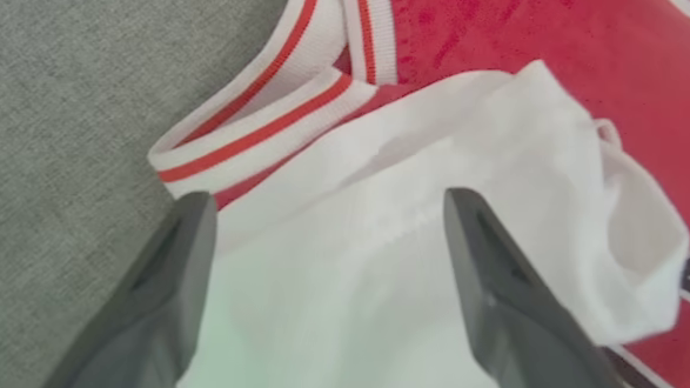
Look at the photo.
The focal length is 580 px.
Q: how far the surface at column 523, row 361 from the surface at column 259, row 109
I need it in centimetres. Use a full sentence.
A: distance from the surface at column 523, row 361 to the surface at column 259, row 109 is roughly 9.9cm
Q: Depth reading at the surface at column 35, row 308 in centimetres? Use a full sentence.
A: From the lens, the surface at column 35, row 308 is about 16.3cm away.
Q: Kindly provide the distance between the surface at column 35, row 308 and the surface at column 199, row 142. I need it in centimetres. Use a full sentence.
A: From the surface at column 35, row 308 to the surface at column 199, row 142 it is 6.7cm.
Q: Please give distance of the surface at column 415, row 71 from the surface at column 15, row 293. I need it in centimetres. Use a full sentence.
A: Measured point to point, the surface at column 415, row 71 and the surface at column 15, row 293 are 13.0cm apart.
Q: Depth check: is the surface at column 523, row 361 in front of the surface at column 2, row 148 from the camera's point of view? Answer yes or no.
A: yes
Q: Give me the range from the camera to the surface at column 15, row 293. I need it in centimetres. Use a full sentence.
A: The distance between the lens and the surface at column 15, row 293 is 16.2cm.
